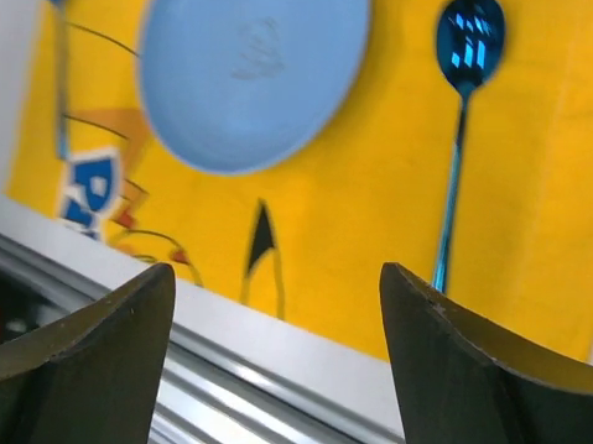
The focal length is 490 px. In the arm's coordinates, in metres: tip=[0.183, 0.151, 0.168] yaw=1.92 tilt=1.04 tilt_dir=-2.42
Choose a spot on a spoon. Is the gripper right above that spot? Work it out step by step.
Spoon: pixel (471, 41)
Where the gripper would land: (420, 253)
Error right in the picture ≈ 0.034 m
Error up in the picture ≈ 0.117 m
Picture right, in the arm's axes = (cos(yaw), sin(yaw)) = (cos(1.92), sin(1.92)) = (-0.342, 0.940)
Picture up, in the arm's axes = (-sin(yaw), cos(yaw)) = (-0.940, -0.342)
Move = error right × picture right + error up × picture up = 0.034 × (-0.342, 0.940) + 0.117 × (-0.940, -0.342) = (-0.122, -0.008) m
Target = tip + move = (0.183, 0.151) + (-0.122, -0.008) = (0.061, 0.143) m
Length of the move = √((-0.122)² + (-0.008)²) = 0.122 m
Lined up (within 0.02 m)? 0.122 ≥ 0.02, so no
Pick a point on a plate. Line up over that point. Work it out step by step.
Plate: pixel (253, 32)
Where the gripper would land: (420, 253)
Error right in the picture ≈ -0.124 m
Error up in the picture ≈ 0.161 m
Picture right, in the arm's axes = (cos(yaw), sin(yaw)) = (cos(1.92), sin(1.92)) = (-0.342, 0.940)
Picture up, in the arm's axes = (-sin(yaw), cos(yaw)) = (-0.940, -0.342)
Move = error right × picture right + error up × picture up = -0.124 × (-0.342, 0.940) + 0.161 × (-0.940, -0.342) = (-0.109, -0.172) m
Target = tip + move = (0.183, 0.151) + (-0.109, -0.172) = (0.074, -0.021) m
Length of the move = √((-0.109)² + (-0.172)²) = 0.204 m
Lined up already (within 0.02 m)? 0.204 ≥ 0.02, so no
